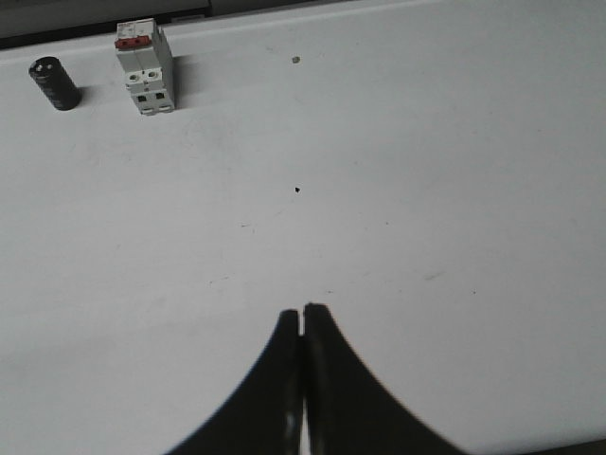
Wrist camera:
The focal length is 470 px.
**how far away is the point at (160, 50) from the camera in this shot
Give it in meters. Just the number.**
0.451

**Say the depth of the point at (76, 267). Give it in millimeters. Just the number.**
393

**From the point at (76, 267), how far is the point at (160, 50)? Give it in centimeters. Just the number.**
21.7

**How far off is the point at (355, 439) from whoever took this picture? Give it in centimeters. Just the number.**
6.3

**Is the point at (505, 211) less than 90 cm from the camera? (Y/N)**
Y

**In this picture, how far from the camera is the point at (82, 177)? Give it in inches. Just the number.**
17.4

